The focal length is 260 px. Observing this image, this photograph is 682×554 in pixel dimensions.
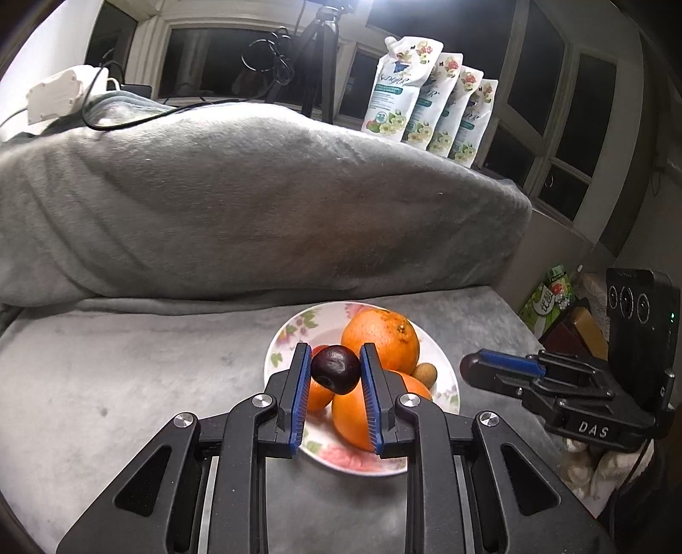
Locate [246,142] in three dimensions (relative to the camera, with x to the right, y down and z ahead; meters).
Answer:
(-0.069, -0.109, 0.174)

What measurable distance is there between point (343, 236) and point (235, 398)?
18.2cm

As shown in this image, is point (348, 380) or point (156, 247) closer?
point (348, 380)

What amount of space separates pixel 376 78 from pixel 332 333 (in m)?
0.456

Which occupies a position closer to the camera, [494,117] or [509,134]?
[494,117]

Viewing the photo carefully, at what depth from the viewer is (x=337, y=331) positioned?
0.262 meters

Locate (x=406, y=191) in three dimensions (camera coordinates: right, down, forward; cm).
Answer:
(7.4, -9.6, 25.8)

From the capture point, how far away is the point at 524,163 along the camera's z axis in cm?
131.7

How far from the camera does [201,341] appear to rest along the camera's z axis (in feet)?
0.739

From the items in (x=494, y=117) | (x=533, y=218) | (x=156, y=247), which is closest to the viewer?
(x=156, y=247)

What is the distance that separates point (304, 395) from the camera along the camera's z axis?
9.4 centimetres

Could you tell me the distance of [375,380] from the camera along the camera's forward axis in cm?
9.1

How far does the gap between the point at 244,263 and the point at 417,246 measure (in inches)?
8.17

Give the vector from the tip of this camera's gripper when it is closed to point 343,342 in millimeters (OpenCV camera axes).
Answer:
(7, 18, 98)

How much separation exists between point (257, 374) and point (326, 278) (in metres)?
0.129

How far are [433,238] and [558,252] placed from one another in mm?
559

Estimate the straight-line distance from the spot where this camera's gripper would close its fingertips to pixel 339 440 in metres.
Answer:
0.095

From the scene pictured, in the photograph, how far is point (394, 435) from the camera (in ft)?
0.223

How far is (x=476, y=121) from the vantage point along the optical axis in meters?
0.409

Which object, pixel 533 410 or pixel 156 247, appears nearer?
pixel 533 410

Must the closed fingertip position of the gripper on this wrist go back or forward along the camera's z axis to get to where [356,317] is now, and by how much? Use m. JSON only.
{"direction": "forward", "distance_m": 0.107}

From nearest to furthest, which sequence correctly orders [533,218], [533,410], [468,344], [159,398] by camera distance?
[533,410]
[159,398]
[468,344]
[533,218]

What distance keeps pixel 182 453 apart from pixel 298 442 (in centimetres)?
3.6

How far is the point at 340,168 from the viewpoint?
21.3 centimetres

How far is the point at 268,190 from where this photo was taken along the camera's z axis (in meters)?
0.199

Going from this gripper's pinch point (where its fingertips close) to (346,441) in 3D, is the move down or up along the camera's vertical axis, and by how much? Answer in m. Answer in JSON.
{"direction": "down", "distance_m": 0.086}

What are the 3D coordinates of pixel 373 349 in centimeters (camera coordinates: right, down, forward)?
(1.7, 3.0, 11.5)
